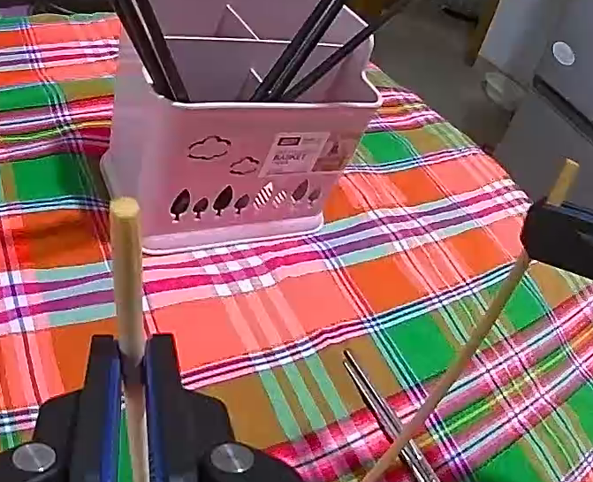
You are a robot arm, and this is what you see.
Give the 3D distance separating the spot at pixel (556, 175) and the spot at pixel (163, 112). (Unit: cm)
115.8 centimetres
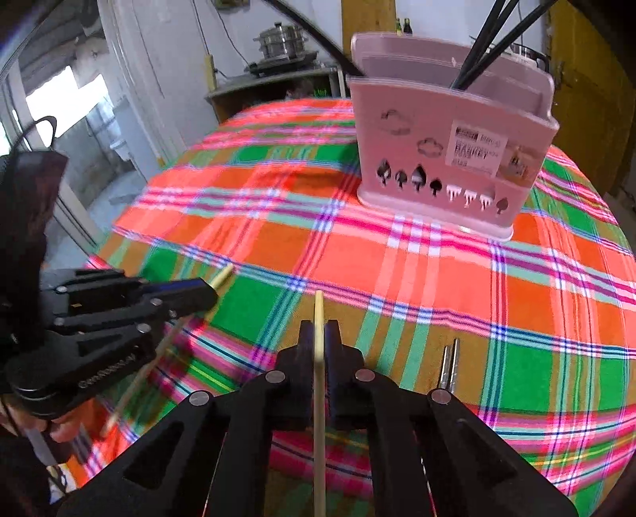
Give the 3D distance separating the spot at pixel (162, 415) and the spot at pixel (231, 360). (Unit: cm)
6.9 centimetres
